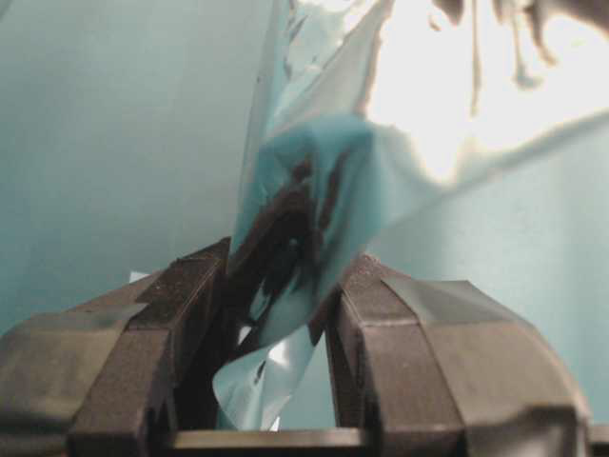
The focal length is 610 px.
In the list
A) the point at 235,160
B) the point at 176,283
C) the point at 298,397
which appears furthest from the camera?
the point at 235,160

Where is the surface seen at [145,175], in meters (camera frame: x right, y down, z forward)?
(-0.048, -0.016, 0.197)

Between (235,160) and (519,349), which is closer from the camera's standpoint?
(519,349)

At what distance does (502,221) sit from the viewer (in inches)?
8.18

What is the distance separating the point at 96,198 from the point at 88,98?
4.3cm

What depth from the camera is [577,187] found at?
0.723 feet

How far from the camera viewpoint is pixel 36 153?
0.640 feet

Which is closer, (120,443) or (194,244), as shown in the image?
(120,443)

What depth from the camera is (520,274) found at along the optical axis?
19.7 centimetres

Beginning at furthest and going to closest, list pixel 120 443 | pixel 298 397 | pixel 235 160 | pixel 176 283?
pixel 235 160, pixel 298 397, pixel 176 283, pixel 120 443

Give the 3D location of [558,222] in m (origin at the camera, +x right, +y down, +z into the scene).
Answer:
(0.092, -0.001, 0.211)

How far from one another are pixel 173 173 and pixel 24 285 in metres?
0.057

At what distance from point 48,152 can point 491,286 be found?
149mm

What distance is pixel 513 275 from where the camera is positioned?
7.74 inches

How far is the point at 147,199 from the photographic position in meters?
0.192

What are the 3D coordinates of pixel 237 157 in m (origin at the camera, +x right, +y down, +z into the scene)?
(-0.019, -0.023, 0.205)

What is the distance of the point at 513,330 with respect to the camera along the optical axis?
80mm

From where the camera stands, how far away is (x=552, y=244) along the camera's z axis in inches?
8.08

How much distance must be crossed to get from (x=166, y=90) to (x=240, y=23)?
0.047 metres

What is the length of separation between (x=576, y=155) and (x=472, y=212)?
5.5 centimetres

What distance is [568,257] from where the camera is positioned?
203mm

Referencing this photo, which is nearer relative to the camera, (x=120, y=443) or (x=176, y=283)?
(x=120, y=443)
